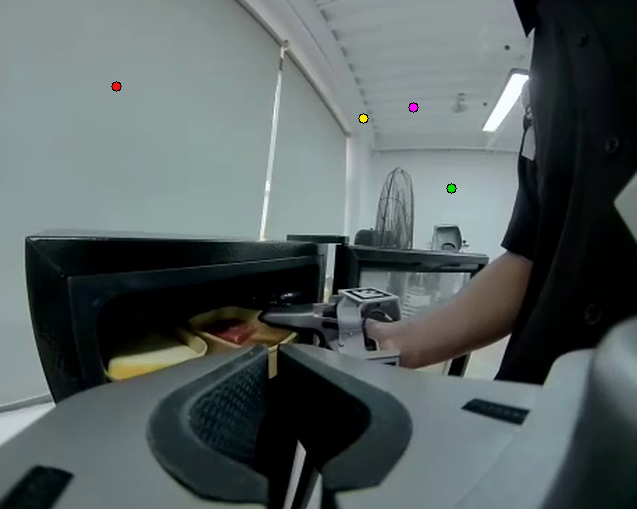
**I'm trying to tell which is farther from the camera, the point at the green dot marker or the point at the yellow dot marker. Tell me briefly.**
The point at the green dot marker sits farther back.

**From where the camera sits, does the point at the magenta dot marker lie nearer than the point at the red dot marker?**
no

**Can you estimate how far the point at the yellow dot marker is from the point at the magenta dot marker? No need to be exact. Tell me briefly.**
Roughly 2 feet in a straight line.

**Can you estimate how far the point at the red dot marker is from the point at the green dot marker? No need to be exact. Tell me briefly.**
Just about 13 feet.

